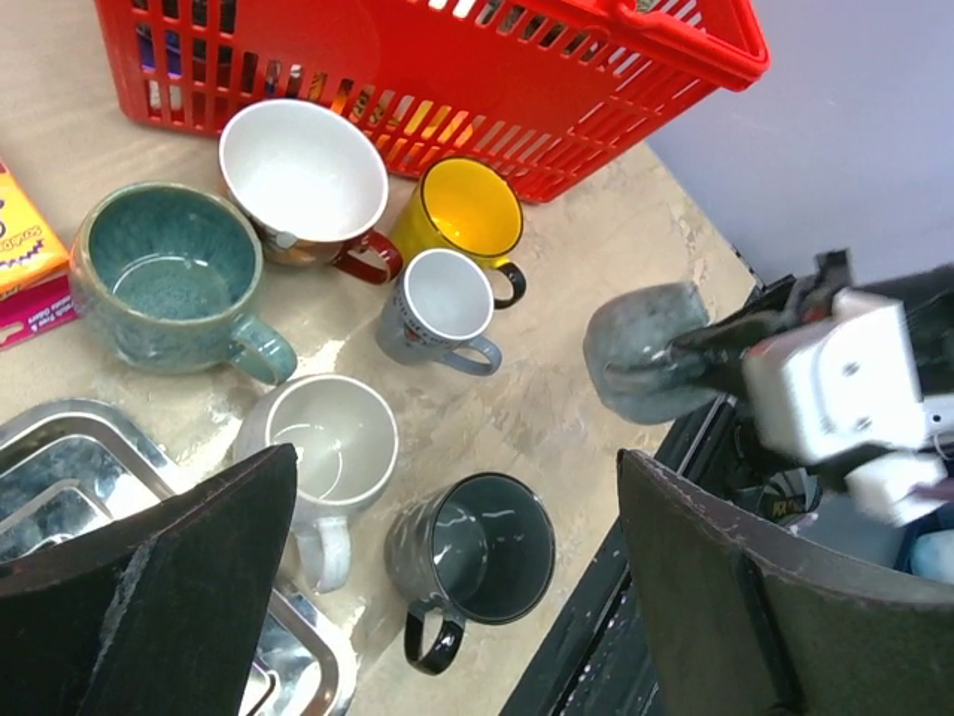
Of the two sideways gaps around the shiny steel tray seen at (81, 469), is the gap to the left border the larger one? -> no
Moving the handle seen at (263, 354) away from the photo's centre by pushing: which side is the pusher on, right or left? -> right
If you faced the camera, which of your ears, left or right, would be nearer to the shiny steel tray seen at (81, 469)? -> right
